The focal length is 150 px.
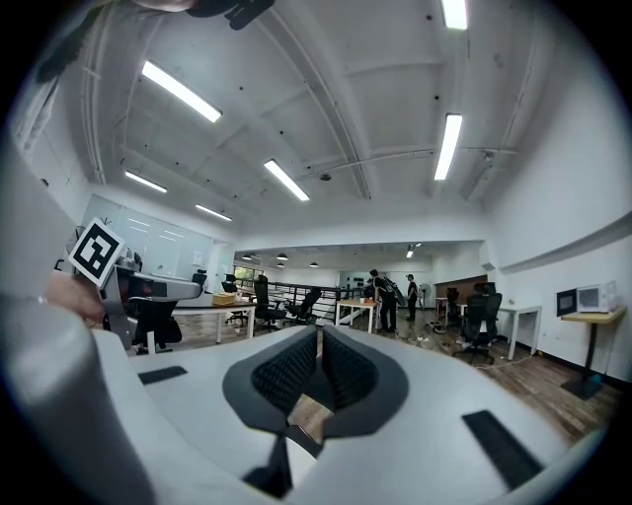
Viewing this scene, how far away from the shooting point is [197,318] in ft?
7.157

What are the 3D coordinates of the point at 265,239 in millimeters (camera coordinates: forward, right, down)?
(3700, -1470, -390)

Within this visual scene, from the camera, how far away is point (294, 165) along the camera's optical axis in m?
2.174

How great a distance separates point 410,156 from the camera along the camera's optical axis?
1687 mm

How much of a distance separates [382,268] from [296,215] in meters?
2.924

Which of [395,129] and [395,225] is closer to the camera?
[395,129]

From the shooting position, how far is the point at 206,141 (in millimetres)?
1543

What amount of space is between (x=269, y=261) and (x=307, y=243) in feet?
6.346

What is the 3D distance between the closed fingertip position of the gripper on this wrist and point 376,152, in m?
2.345

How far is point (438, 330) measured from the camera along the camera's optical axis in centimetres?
216.3

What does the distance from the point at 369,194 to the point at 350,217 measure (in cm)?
58.2

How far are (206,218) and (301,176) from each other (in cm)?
315.5

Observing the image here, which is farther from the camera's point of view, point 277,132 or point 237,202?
point 237,202

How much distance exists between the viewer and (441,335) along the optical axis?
1997 millimetres

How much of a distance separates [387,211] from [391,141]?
4.112 feet

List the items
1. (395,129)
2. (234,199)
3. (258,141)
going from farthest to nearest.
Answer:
1. (234,199)
2. (258,141)
3. (395,129)

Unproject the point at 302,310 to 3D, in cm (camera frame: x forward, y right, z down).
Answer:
(252.6, -34.0, 99.2)

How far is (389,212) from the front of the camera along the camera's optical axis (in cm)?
254.1

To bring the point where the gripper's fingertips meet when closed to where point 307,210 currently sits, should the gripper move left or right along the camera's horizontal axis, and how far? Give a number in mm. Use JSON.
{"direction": "left", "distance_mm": 319}

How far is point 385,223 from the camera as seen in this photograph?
2.537m

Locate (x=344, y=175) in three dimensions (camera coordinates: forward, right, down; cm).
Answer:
(233.1, 37.6, -134.3)

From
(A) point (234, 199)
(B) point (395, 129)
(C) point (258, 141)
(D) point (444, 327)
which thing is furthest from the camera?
(A) point (234, 199)

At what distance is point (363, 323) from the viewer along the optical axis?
308.6cm

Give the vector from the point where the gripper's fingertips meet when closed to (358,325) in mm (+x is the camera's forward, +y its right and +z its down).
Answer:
(2772, 777, 1444)

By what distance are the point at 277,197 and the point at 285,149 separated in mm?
1331

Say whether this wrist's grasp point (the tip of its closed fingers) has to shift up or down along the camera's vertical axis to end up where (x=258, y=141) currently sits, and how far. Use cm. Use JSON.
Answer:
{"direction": "up", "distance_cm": 164.2}

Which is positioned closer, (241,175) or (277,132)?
(277,132)
